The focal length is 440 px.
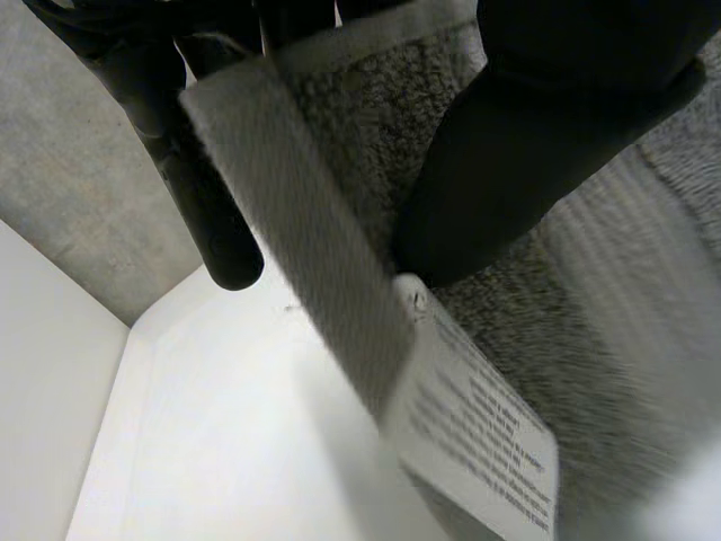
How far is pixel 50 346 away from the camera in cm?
48.0

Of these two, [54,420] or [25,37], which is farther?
[25,37]

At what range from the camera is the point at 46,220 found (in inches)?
23.37

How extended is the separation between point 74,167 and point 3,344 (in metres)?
0.27

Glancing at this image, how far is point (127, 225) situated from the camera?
24.82 inches

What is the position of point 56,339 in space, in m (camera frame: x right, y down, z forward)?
(-0.346, 0.075, 0.498)

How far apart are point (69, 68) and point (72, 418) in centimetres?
42.6

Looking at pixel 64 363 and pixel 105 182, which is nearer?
pixel 64 363

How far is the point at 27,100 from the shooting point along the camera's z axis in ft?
1.79

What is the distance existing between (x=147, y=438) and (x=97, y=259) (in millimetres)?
352

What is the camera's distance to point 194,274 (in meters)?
0.67

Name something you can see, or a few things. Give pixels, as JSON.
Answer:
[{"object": "white care label", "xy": [479, 434]}, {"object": "towel", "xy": [632, 293]}]

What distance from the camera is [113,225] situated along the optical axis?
0.62 metres

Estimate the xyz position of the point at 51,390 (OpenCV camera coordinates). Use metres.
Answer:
(-0.309, 0.116, 0.437)

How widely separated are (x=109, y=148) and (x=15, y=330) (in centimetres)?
26.8

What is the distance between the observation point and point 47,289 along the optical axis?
0.55 metres

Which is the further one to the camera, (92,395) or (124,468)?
(92,395)

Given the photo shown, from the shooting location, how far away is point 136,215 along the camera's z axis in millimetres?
630
